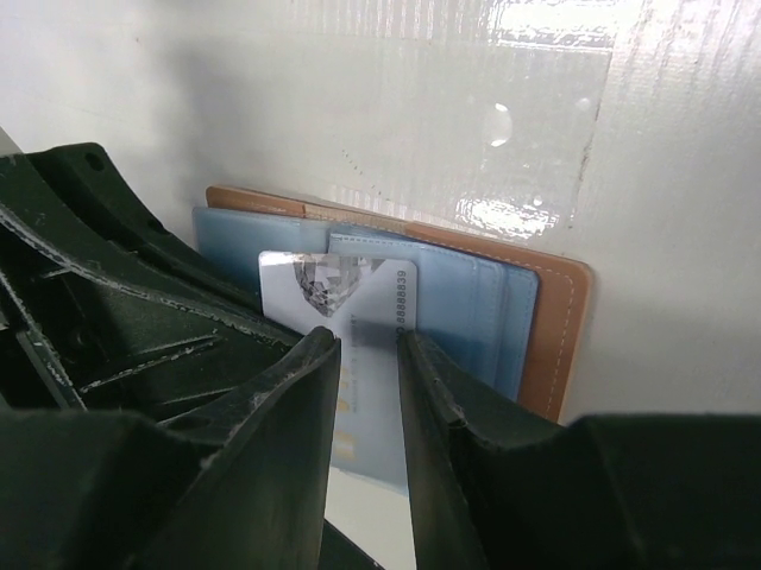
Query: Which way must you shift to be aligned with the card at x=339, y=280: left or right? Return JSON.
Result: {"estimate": "left"}
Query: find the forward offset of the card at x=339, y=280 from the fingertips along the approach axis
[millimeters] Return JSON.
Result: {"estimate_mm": 19}
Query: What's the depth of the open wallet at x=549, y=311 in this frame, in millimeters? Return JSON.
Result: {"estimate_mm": 123}
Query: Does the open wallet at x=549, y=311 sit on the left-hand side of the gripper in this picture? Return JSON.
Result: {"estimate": false}
